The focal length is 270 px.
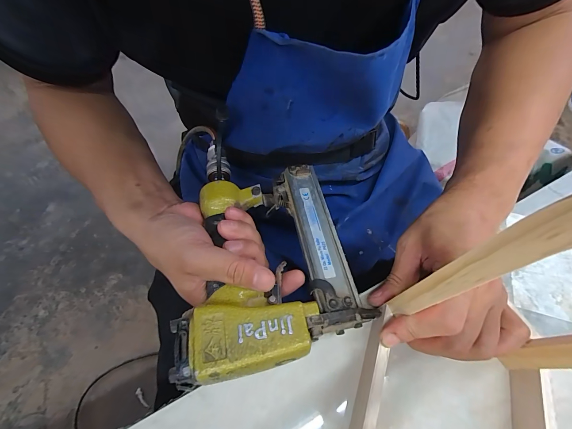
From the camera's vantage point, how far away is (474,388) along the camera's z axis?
0.218 m

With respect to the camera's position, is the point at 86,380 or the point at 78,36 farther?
the point at 86,380

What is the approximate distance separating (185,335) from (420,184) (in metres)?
0.407

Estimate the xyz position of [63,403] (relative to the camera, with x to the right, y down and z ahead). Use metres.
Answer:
(-0.646, 0.548, 0.793)

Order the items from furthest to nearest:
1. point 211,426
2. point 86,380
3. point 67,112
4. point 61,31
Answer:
point 86,380, point 67,112, point 61,31, point 211,426

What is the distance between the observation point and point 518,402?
0.208 metres

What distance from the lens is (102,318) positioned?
0.900 m

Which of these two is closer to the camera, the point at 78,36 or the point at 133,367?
the point at 78,36

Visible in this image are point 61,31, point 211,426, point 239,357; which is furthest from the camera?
point 61,31

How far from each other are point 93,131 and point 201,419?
28.6 centimetres

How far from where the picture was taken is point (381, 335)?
0.664 feet

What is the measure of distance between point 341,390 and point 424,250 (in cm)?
13.1

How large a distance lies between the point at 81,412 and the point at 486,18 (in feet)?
4.005

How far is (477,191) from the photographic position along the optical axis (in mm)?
237

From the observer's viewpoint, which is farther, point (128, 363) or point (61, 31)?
point (128, 363)

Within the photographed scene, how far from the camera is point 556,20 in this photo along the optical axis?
26.1cm

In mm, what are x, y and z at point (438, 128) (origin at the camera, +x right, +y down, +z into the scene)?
(440, -247, 788)

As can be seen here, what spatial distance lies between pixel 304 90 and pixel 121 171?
19.3cm

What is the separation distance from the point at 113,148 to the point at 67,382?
0.917 metres

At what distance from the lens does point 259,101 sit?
26.4 centimetres

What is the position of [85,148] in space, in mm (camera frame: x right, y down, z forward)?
(-202, -66, 275)

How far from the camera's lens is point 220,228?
0.237 meters

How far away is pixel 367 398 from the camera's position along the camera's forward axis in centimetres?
19.0
